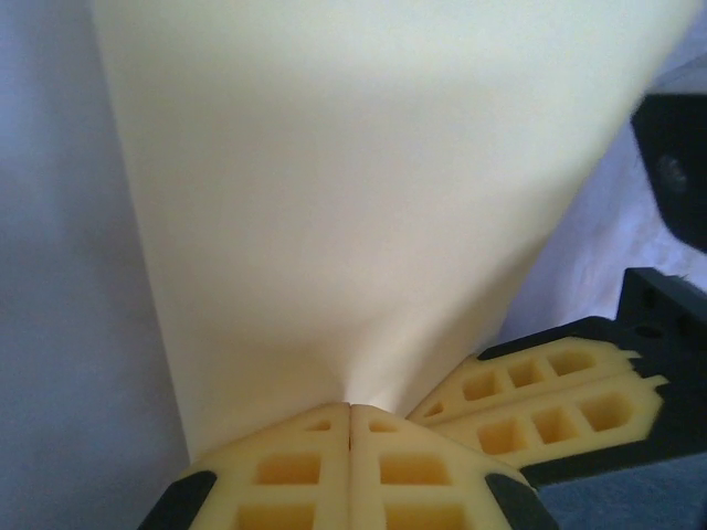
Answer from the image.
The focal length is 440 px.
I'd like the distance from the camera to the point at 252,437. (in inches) Its depth is about 3.0 inches.
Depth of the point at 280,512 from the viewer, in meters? Estimated at 0.060 meters.
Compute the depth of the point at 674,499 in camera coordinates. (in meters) Its depth is about 0.082 meters.
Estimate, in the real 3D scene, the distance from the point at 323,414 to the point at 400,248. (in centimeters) It comes to 4.1 centimeters.
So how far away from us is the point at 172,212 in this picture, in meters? Estimated at 0.066 meters.
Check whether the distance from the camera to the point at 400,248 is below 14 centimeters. Yes
